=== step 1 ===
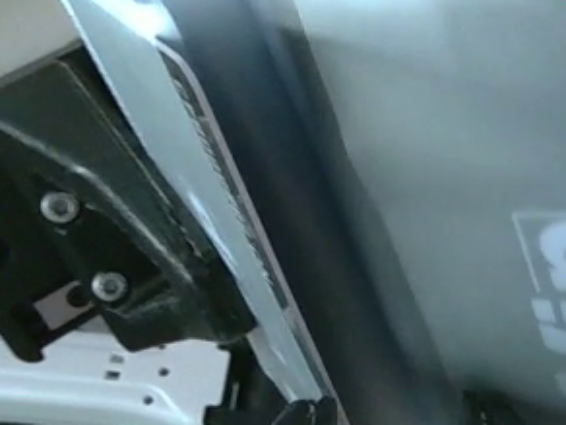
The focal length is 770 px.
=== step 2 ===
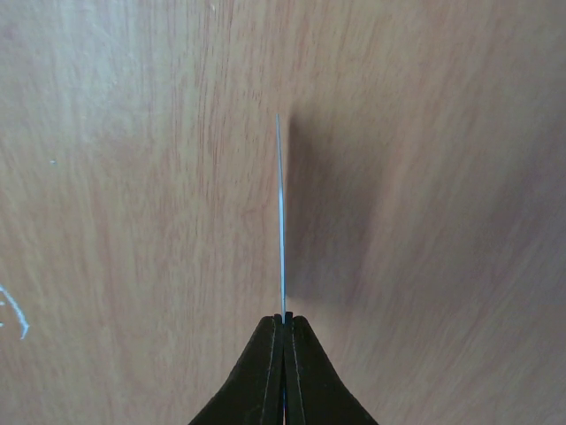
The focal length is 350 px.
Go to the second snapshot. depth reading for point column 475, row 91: 0.112 metres
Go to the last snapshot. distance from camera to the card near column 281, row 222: 0.137 metres
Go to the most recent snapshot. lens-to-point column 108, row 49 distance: 0.110 metres
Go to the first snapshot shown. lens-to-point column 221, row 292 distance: 0.115 metres
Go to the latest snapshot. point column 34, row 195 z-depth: 0.138 metres
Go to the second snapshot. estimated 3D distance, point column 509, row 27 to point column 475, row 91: 0.019 metres
